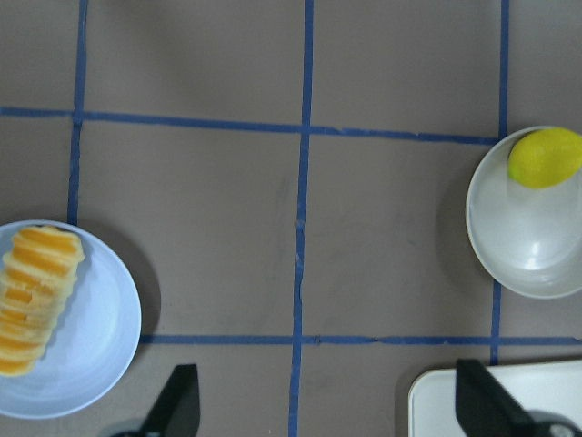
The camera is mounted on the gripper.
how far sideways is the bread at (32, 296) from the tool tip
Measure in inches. 10.4 inches to the left to line up with the bread at (32, 296).
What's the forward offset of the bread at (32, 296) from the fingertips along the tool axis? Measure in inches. Looks like 9.6 inches.
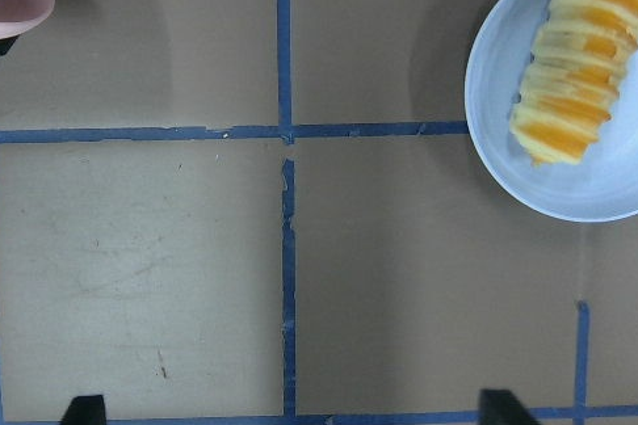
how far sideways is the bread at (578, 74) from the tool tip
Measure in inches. 8.8 inches to the right to line up with the bread at (578, 74).
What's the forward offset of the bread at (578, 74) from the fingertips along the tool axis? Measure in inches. Looks like 11.1 inches.
